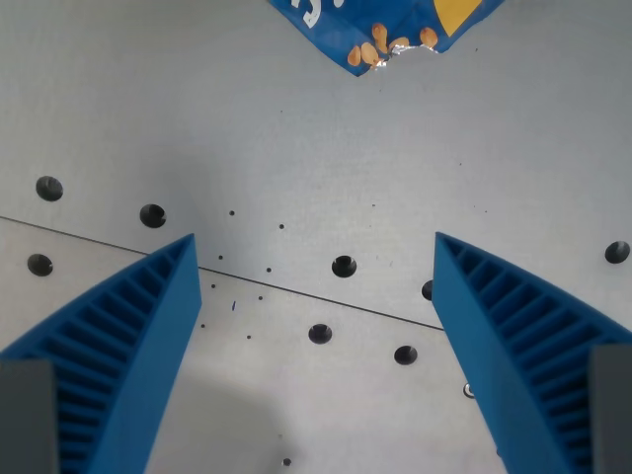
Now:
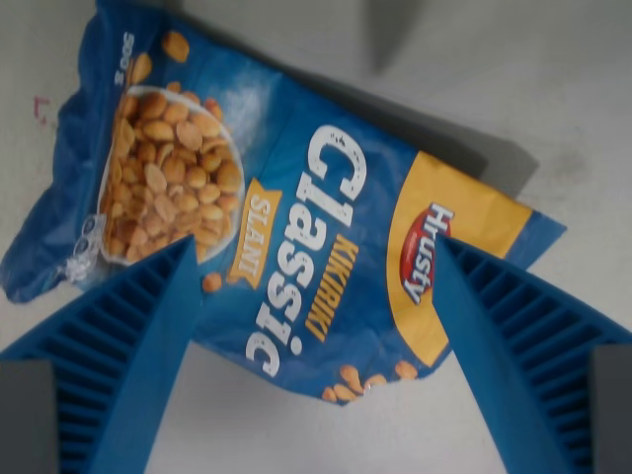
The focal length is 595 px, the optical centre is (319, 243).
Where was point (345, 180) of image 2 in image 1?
out of view
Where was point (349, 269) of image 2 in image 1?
out of view
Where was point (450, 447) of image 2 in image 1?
[432, 165]
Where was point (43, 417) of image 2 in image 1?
on the gripper
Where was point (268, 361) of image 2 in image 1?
[309, 11]
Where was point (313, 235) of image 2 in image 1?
out of view
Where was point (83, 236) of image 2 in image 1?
out of view
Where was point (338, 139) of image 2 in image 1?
out of view
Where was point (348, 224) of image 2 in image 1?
out of view
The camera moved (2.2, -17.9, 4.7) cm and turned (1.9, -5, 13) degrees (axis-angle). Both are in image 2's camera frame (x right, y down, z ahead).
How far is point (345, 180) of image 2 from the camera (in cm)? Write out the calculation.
Same point in image 1: out of view, so can't triangulate
Depth by eye ≈ 26.8 cm
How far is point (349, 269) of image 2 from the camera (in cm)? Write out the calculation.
Same point in image 1: out of view, so can't triangulate
Depth by eye ≈ 28.2 cm
